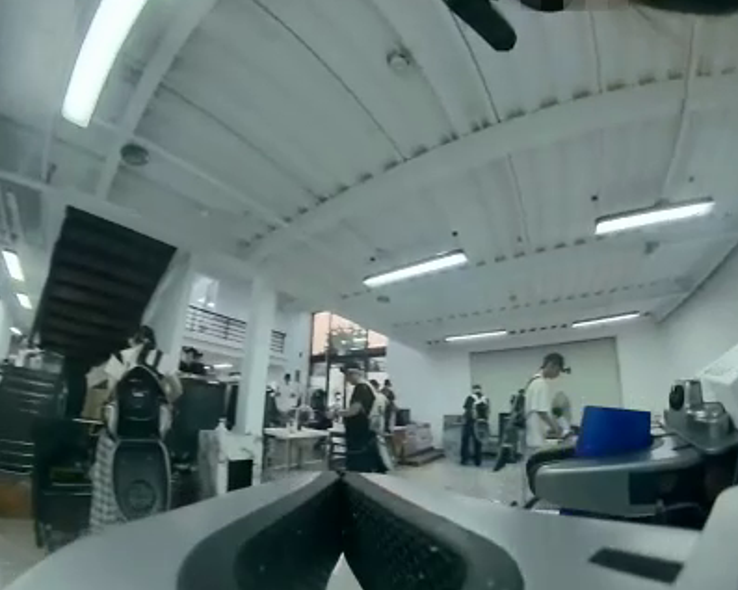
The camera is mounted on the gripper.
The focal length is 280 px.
please estimate depth for the surface at <541, 395> 2.35 m.
please estimate depth for the surface at <110, 146> 1.66 m.
please estimate depth for the surface at <424, 153> 2.13 m.
please estimate depth for the surface at <164, 289> 3.16 m.
please estimate depth for the surface at <183, 160> 1.75 m.
please estimate depth for the surface at <439, 84> 1.60 m.
